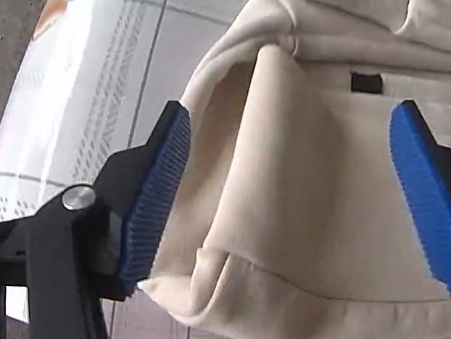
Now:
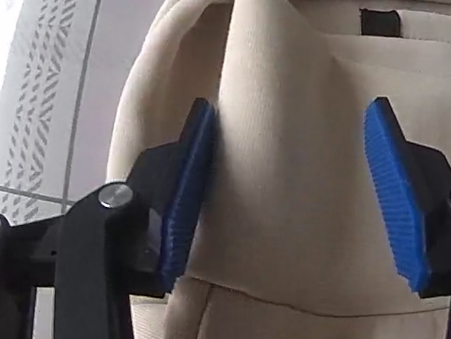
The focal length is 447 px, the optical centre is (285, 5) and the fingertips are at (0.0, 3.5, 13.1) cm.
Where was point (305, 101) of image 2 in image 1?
[303, 136]
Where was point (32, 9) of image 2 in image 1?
[96, 60]
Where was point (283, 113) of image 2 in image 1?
[287, 148]
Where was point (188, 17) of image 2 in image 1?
[218, 73]
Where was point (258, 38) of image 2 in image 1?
[272, 89]
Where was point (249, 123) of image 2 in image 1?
[261, 154]
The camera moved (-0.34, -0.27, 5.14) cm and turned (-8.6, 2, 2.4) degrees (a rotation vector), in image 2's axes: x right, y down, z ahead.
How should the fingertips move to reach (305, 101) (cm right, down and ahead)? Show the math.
Match in image 1: (303, 136)
Lens distortion: too large to triangulate
Estimated depth ≈ 12.7 cm
Right of the camera = (x - centre x) * depth / focal length = (305 - 285) * 12.7 / 447 = 0.6 cm
Down from the camera = (y - centre y) * depth / focal length = (101 - 5) * 12.7 / 447 = 2.7 cm
Offset = (right, down, depth) - fingertips = (0.6, 2.7, 12.7) - (0.0, 3.5, 13.1) = (0.6, -0.8, -0.4) cm
Would the fingertips close on that exact spot? yes
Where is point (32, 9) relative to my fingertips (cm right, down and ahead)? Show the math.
Match in image 1: (96, 60)
Lens distortion: too large to triangulate
Estimated depth ≈ 13.9 cm
Right of the camera ≈ -8.9 cm
Down from the camera ≈ 0.1 cm
Offset = (right, down, depth) - fingertips = (-8.9, 0.1, 13.9) - (0.0, 3.5, 13.1) = (-8.9, -3.4, 0.8) cm
Would the fingertips close on that exact spot? no
